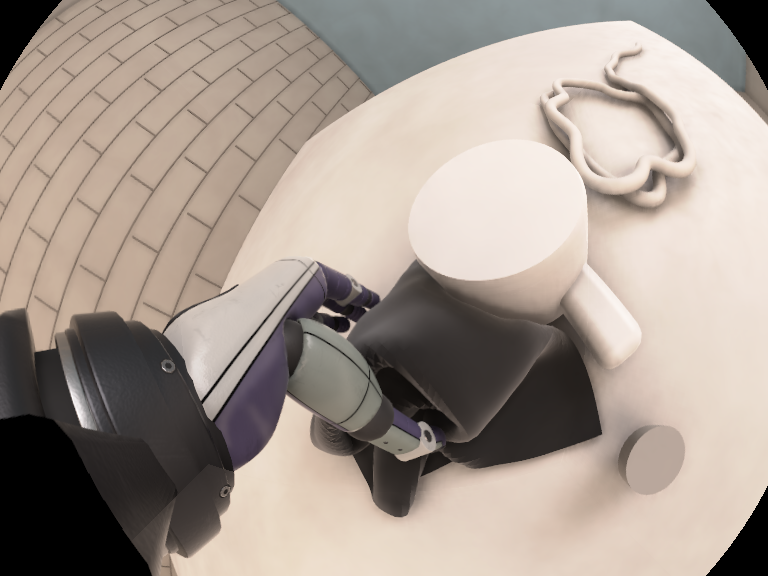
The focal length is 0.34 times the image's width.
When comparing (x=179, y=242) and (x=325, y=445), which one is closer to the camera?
(x=325, y=445)

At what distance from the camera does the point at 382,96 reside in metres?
0.669

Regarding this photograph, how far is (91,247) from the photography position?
1.654 ft

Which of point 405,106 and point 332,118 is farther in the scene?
point 332,118

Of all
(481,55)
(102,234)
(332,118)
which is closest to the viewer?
(481,55)

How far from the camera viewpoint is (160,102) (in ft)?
2.054

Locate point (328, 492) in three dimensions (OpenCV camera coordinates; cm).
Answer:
(-5.5, 20.4, 20.0)

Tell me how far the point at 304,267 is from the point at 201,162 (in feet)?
3.864

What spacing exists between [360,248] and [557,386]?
278mm

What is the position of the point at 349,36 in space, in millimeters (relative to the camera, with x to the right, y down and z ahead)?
(-245, -1789, 1225)

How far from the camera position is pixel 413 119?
1.451 ft

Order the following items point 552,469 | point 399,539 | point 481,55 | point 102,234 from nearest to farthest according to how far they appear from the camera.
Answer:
1. point 552,469
2. point 399,539
3. point 481,55
4. point 102,234

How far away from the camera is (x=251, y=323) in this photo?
0.213 feet

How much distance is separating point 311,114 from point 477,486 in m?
1.708

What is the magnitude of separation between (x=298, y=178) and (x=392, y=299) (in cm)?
71.2

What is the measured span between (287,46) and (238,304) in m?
1.938

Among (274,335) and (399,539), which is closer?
(274,335)

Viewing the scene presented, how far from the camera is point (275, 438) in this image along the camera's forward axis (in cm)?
28.0

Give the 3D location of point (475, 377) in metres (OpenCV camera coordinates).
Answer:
(0.043, 0.042, 0.113)

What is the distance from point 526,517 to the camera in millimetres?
104

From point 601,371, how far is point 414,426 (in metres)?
0.129

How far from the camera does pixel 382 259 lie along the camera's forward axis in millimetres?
303

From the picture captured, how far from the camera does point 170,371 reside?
0.038 metres
